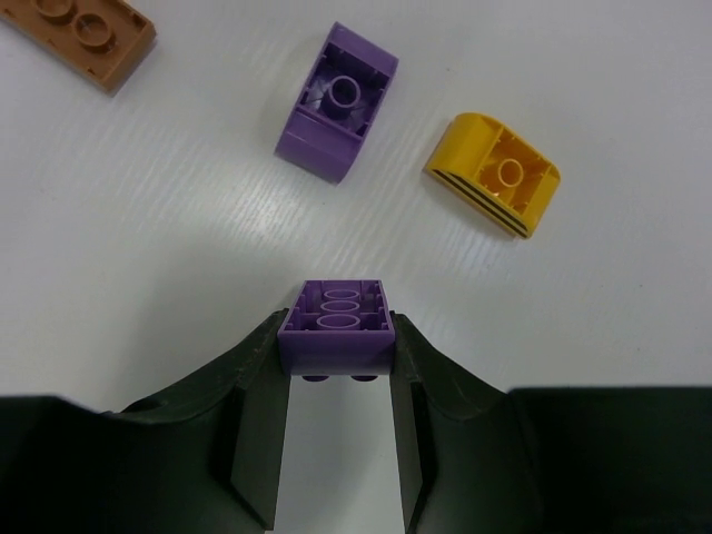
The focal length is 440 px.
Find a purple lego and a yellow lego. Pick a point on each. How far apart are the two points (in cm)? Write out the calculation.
Purple lego: at (352, 72), depth ≈ 18.2 cm
Yellow lego: at (481, 158), depth ≈ 19.5 cm
Gap across the image ≈ 6.6 cm
Depth gap = 19.5 - 18.2 = 1.3 cm
Distance = sqrt(gap across the image^2 + depth gap^2) = sqrt(6.6^2 + 1.3^2) = 6.7 cm
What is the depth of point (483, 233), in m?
0.22
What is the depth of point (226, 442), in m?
0.07
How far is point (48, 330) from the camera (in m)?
0.17
